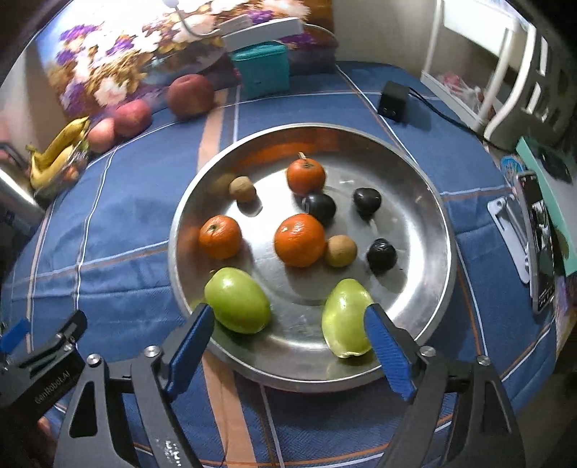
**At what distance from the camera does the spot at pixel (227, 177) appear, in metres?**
around 0.201 m

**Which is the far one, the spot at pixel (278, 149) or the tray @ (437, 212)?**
the spot at pixel (278, 149)

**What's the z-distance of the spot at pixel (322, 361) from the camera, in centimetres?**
around 13.6 cm

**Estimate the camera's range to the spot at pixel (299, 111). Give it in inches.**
around 10.2 in

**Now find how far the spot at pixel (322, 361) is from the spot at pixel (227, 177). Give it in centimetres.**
around 17.9 cm

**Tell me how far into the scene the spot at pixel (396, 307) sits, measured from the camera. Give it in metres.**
around 0.154 m

